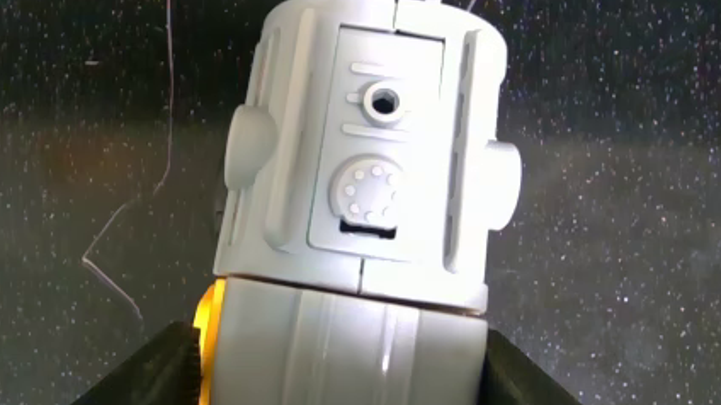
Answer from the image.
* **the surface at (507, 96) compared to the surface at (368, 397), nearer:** the surface at (368, 397)
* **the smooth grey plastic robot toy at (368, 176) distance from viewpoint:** 8.3cm
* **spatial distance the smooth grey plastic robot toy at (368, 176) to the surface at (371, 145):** 0.6cm
